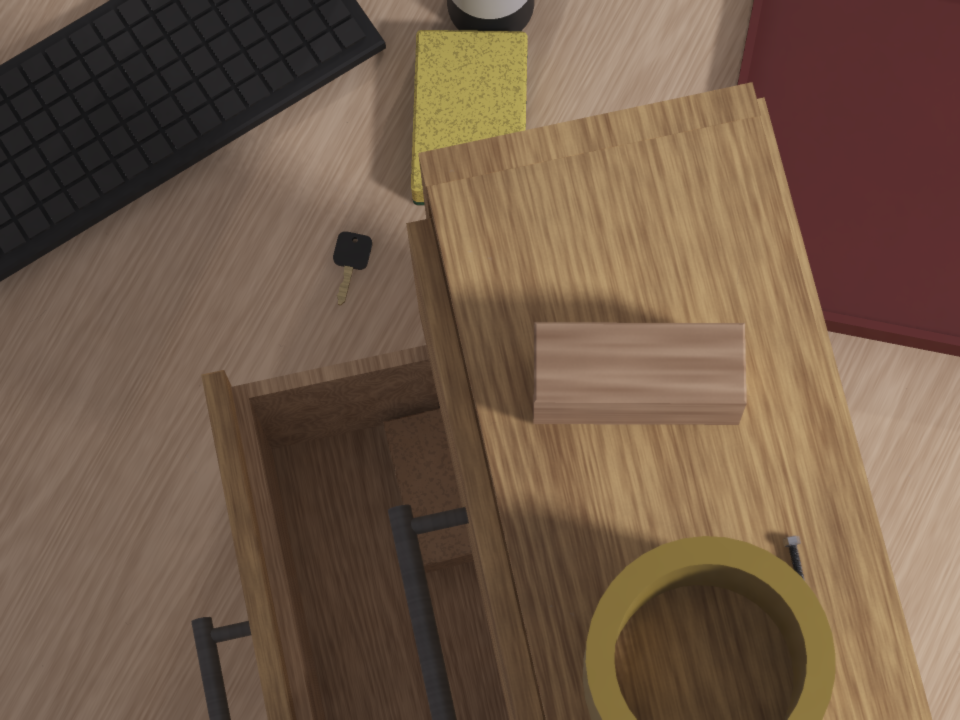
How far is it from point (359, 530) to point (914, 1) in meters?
0.57

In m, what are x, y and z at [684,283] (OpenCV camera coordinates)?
(0.089, -0.033, 1.018)

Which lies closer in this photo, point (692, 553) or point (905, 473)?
point (692, 553)

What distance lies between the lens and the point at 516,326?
101.4 centimetres

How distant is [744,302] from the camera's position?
3.330 feet

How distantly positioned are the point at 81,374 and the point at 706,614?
67.4 cm

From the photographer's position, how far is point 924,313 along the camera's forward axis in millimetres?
1540

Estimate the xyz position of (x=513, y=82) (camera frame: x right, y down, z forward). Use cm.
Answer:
(2.2, -18.4, 155.8)

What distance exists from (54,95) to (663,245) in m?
0.68

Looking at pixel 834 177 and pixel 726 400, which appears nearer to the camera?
pixel 726 400

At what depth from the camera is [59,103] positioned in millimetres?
1576

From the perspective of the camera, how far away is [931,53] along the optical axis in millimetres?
1589

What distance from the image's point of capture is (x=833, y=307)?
1.54 meters

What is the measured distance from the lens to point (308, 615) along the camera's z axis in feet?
4.30

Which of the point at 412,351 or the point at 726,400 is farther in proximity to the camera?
the point at 412,351

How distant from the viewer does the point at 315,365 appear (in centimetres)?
154.1

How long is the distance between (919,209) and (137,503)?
0.55 meters

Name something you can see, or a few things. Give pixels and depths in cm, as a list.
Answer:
- bolt [794, 553]: 98.1 cm
- key [351, 257]: 155.7 cm
